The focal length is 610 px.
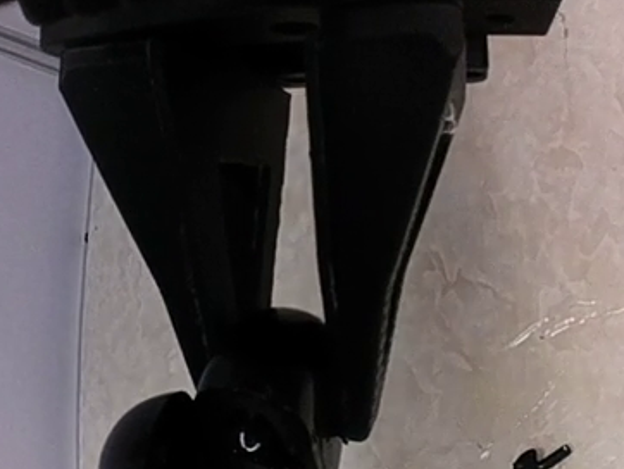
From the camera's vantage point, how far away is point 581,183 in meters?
0.318

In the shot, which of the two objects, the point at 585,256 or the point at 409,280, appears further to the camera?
the point at 409,280

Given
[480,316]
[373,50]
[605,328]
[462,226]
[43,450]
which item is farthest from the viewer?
[43,450]

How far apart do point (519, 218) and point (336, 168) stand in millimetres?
280

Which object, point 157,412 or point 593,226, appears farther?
point 593,226

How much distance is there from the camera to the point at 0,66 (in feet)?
2.462

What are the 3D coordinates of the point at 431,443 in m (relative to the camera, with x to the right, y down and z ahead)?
(0.072, 0.124, 0.343)

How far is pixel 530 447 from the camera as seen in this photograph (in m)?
0.301

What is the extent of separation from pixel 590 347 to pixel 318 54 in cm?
26.8

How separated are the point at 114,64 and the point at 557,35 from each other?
0.331m

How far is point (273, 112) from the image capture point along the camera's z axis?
0.133 meters

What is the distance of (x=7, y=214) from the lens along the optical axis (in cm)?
70.3

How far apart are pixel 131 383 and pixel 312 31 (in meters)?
0.560

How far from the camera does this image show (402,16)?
0.079 meters

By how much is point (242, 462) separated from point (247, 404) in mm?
14

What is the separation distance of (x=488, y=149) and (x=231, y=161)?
0.285 metres

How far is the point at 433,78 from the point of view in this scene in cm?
8.1

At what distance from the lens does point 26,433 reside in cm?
63.7

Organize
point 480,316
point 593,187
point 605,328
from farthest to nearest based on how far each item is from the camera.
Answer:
point 480,316 > point 593,187 > point 605,328

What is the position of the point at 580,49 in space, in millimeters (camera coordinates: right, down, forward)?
(162, -113, 334)

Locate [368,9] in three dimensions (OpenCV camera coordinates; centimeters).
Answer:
(0.8, -3.1, 7.9)

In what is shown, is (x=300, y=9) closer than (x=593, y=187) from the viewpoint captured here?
Yes

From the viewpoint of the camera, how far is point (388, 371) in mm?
378
